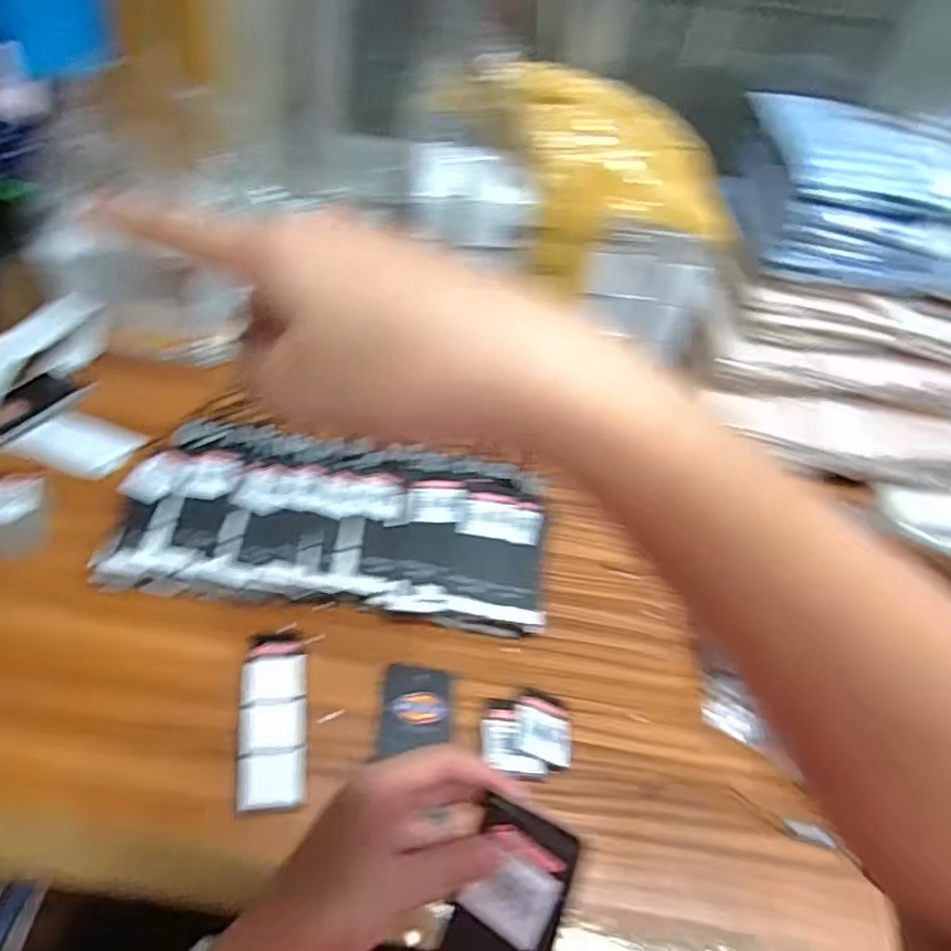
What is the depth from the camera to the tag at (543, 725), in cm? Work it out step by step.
Edges: (540, 691), (550, 771)
Real size parallel to the image plane ≈ 5.6 cm
Size in the image = √((550 − 540)² + (771 − 691)²) = 81 px
Focal length ≈ 680 px
Depth = focal length × real size / size in the image = 680 × 5.6 / 81 = 47.0 cm
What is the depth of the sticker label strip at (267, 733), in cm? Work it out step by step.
Edges: (274, 632), (270, 811)
Real size parallel to the image plane ≈ 12.1 cm
Size in the image = √((274 − 270)² + (811 − 632)²) = 179 px
Depth = focal length × real size / size in the image = 680 × 12.1 / 179 = 46.0 cm
